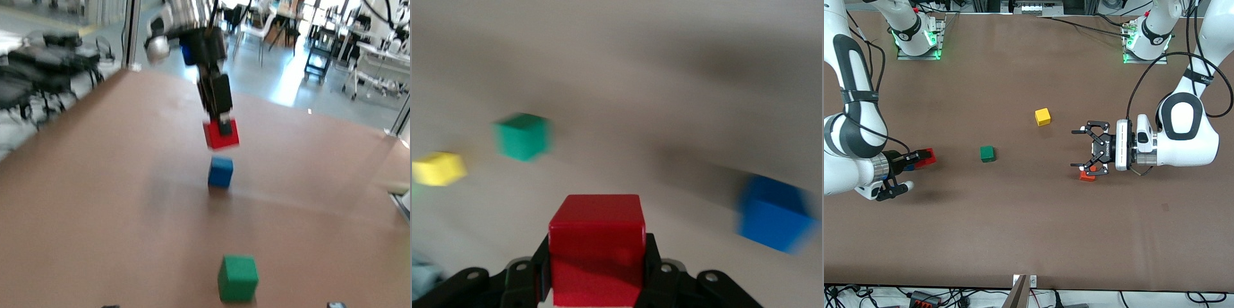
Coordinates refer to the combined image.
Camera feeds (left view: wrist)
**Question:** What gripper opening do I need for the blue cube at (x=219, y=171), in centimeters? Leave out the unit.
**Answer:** 5.6

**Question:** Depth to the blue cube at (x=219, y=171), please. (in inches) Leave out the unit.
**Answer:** 31.6

